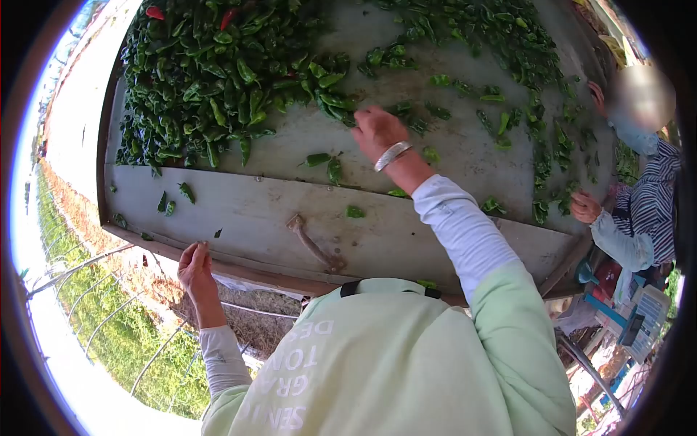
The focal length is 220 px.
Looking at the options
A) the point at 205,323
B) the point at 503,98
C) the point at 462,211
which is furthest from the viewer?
the point at 503,98

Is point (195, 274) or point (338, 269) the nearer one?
point (195, 274)

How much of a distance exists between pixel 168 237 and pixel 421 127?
676 millimetres

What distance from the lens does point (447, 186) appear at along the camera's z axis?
273 mm

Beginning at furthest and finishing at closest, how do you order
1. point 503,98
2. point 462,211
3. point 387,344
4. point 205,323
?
point 503,98 > point 205,323 > point 462,211 > point 387,344

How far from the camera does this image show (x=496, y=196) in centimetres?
43.8

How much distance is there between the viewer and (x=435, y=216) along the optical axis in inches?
11.05

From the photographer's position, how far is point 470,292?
251 millimetres

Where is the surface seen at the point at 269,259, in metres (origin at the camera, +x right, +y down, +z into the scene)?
(-0.180, 0.089, 0.467)

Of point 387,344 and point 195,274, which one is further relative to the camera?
point 195,274

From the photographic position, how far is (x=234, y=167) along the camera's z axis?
1.375 ft

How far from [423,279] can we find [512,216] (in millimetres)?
282

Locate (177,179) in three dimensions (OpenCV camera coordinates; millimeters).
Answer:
(-422, -96, 414)

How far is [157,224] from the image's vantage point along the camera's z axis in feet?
1.46

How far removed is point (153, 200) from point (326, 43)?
577 mm

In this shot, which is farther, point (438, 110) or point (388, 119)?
point (438, 110)

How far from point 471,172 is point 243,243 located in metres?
0.52

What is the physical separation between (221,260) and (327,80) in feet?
1.50

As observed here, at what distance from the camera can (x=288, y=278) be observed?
1.580ft

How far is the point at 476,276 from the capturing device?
24.0 cm

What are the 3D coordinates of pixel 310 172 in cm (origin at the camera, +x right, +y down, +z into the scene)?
(-7.9, -9.2, 42.5)

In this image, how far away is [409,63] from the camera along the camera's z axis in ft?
1.17

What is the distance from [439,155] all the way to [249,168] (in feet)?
1.29
